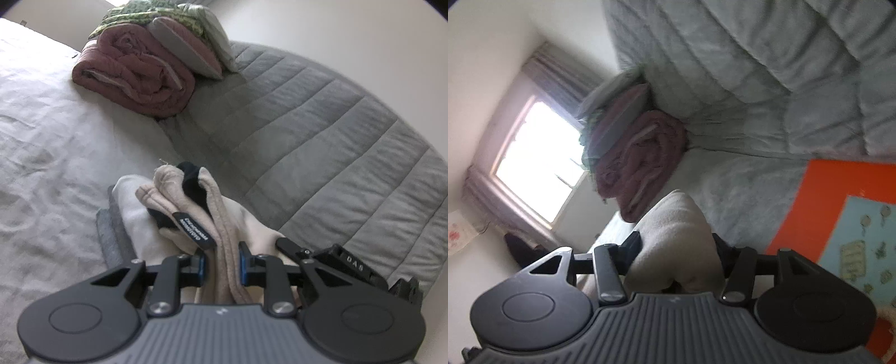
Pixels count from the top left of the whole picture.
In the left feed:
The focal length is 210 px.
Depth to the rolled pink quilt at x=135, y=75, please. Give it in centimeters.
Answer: 67.4 centimeters
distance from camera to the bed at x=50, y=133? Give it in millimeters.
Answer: 285 millimeters
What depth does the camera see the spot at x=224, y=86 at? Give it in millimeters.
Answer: 829 millimeters
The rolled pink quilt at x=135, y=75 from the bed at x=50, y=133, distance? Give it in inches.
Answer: 20.8 inches
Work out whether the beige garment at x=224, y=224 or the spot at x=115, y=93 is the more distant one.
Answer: the spot at x=115, y=93
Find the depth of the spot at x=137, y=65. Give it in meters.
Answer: 0.646 meters
